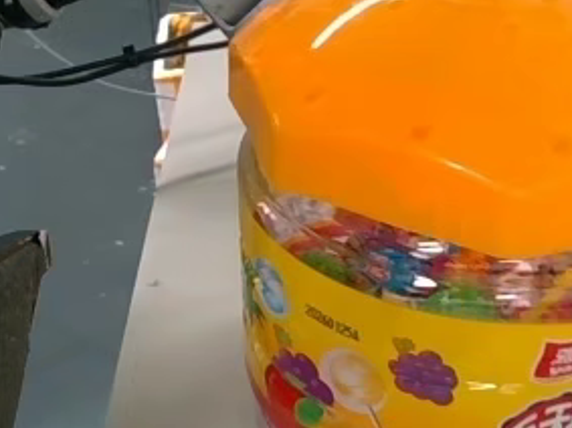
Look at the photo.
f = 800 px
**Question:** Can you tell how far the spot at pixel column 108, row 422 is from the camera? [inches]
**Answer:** Estimated at 12.6 in.

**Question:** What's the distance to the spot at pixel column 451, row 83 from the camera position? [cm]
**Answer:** The spot at pixel column 451, row 83 sits about 17.2 cm away.

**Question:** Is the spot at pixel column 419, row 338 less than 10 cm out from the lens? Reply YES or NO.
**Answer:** NO

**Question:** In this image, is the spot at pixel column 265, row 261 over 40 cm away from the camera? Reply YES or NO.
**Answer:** NO

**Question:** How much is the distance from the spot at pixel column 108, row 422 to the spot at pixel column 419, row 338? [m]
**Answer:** I get 0.181 m.

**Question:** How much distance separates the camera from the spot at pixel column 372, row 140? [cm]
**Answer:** 17.1 cm from the camera.

